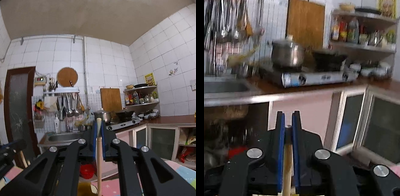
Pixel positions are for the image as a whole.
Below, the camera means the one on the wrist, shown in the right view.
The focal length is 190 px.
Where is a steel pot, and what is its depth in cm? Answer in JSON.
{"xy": [288, 53], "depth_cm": 126.2}
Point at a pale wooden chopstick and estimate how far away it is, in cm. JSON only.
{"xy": [287, 179], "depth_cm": 10.3}
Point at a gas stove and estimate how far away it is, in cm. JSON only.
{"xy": [312, 76], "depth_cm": 125.2}
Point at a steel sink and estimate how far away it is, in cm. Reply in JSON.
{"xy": [210, 87], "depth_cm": 104.3}
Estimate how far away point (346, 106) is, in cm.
141.5
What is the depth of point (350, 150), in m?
1.577
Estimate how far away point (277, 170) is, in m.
0.073
